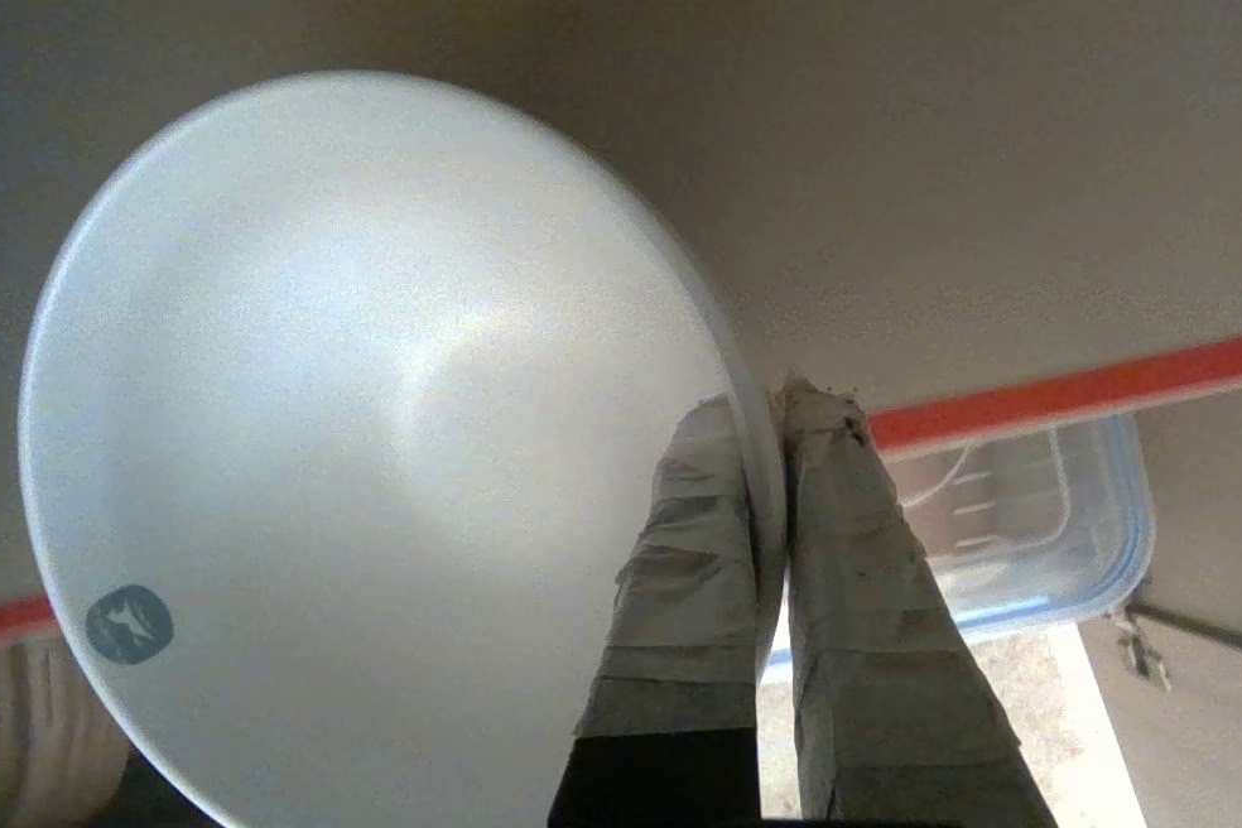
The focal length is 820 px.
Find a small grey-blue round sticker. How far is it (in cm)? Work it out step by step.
Pixel: (130, 620)
Edge pixels: (112, 592), (146, 659)
Span in the image = sqrt((146 - 112)**2 + (659 - 592)**2) = 75 px
True span ~ 1.2 cm
Distance from the camera = focal length * true span / span in the image = 820 * 1.2 / 75 = 13.1 cm
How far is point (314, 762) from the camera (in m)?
0.140
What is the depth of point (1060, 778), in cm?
63.4
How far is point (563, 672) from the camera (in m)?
0.158
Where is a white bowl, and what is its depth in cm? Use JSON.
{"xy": [383, 345], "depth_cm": 15.7}
